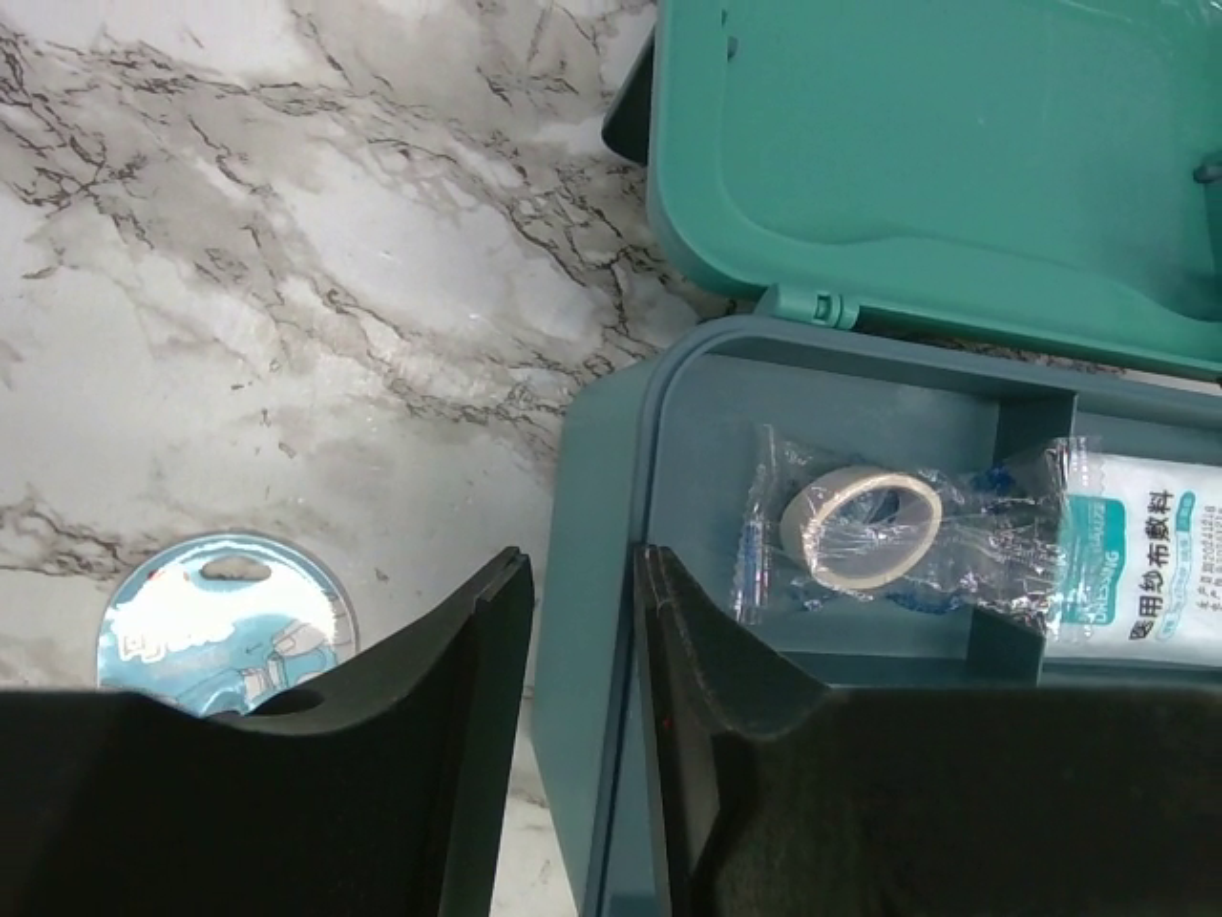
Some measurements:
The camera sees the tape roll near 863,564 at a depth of 7.0in.
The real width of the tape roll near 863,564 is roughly 1.3in.
